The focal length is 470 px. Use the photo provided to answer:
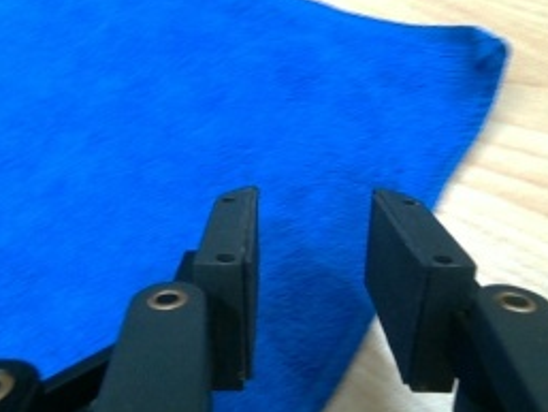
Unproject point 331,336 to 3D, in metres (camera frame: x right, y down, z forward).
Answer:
(0.013, 0.030, 0.105)

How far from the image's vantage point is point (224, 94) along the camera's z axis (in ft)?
0.527

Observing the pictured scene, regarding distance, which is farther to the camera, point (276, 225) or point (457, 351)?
point (276, 225)

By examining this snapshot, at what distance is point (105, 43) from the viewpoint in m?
0.180

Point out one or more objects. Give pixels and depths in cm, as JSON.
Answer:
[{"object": "towel", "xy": [41, 116], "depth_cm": 16.3}]

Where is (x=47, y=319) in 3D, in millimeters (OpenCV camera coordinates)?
(-52, 26, 107)

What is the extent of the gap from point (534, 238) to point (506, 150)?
31mm

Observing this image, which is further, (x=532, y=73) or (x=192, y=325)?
(x=532, y=73)

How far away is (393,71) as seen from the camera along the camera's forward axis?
16.5 centimetres

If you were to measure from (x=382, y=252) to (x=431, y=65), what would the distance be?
10.1 cm

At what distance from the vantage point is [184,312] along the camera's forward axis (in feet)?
0.212

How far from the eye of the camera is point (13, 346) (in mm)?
103

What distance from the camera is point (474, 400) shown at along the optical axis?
6.6 centimetres

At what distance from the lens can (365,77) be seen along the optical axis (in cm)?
16.4

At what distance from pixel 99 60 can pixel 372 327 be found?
0.457ft

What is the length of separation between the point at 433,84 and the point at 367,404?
0.352 feet

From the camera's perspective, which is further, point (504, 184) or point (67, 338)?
point (504, 184)

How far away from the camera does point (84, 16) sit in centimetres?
19.2
